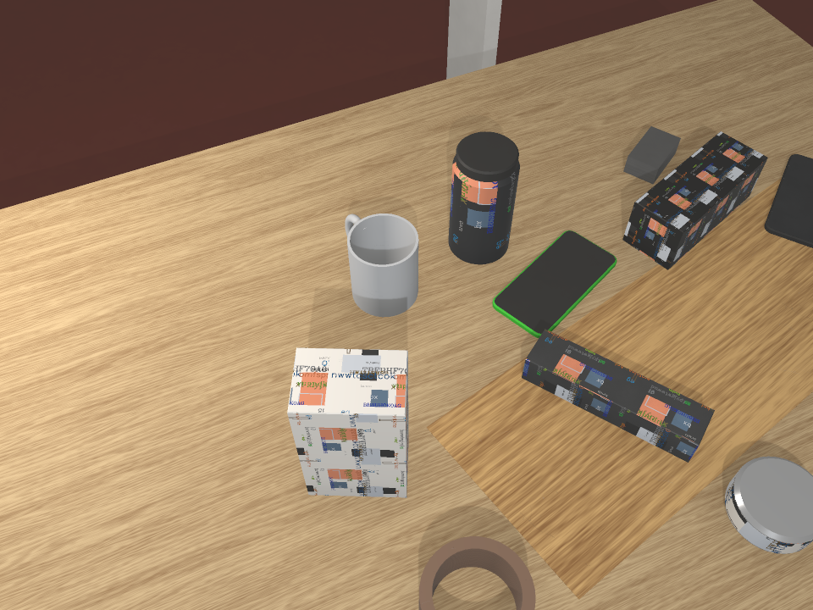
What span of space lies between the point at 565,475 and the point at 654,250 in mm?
312

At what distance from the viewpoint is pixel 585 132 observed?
42.27 inches

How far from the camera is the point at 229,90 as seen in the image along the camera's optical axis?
98.18 inches

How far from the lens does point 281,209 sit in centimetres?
98.8

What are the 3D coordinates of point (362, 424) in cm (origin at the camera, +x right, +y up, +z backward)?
(-3.6, -9.8, -63.8)

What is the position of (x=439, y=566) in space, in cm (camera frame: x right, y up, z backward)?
(2.8, -22.4, -66.6)

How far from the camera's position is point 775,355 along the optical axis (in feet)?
2.789

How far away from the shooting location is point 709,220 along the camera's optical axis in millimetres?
922

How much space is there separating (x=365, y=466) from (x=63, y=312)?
1.402 ft

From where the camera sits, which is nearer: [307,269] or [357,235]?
[357,235]

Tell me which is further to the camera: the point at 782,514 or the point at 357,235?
the point at 357,235

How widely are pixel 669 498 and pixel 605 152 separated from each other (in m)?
0.492

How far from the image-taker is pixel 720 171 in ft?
3.045

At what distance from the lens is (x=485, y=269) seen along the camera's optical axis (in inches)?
36.47

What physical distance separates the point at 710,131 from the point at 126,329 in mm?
808

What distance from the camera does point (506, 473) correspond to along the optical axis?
76.8 centimetres

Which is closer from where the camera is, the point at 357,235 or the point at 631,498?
the point at 631,498
